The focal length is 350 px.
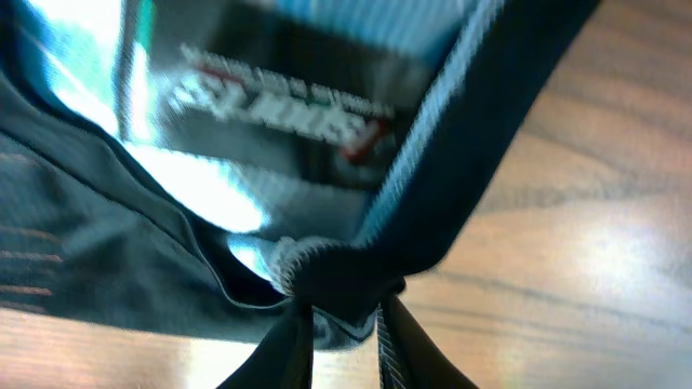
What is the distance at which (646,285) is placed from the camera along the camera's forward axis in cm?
14.9

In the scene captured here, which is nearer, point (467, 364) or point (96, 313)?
point (96, 313)

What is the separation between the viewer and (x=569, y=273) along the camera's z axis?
0.472 feet

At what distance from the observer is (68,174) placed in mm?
111

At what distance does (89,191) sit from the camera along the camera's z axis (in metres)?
0.114

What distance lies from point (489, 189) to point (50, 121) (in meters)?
0.135

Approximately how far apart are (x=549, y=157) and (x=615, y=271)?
2.84 inches

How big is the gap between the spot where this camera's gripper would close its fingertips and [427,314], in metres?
0.075

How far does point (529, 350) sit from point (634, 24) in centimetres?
15.2

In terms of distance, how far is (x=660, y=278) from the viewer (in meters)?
0.147

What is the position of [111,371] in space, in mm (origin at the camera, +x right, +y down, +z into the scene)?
(-117, 91, 177)

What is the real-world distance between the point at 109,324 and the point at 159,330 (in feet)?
0.070

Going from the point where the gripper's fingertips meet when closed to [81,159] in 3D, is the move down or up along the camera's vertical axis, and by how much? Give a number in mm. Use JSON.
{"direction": "up", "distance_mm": 45}

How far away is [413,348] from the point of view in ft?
0.211

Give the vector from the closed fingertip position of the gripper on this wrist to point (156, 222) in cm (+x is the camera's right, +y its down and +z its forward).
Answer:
(-6.5, -2.5, 2.7)

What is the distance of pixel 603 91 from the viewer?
9.9 cm

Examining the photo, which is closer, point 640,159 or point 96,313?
point 640,159

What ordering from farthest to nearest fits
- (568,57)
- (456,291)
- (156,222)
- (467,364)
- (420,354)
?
(467,364)
(456,291)
(156,222)
(568,57)
(420,354)

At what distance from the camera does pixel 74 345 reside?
16.3cm

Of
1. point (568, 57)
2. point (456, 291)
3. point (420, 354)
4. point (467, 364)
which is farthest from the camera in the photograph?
point (467, 364)

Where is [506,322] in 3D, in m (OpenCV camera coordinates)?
(0.076, 0.060, 0.162)

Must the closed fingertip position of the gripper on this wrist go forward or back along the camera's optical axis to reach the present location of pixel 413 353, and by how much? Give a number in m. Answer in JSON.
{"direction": "back", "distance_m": 0.033}

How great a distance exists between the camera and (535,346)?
0.174 metres

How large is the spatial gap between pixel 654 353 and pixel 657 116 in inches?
5.83

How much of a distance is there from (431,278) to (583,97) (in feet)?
0.269

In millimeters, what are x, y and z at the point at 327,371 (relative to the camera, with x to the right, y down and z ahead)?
(-8, 92, 181)

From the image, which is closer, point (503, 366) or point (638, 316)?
point (638, 316)
